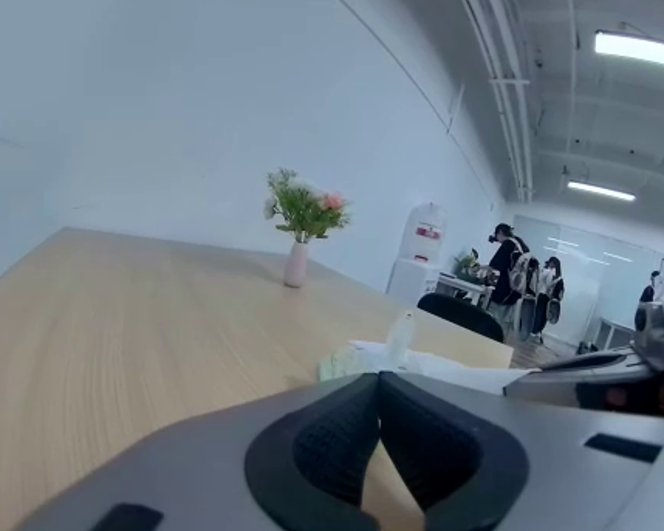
the spot at (475,64) z distance from camera (millimeters): 1763
distance from camera to the spot at (183,248) (millimeters): 736
the spot at (355,455) distance to camera (millimeters): 79
the spot at (209,393) or the spot at (457,212) farther away: spot at (457,212)
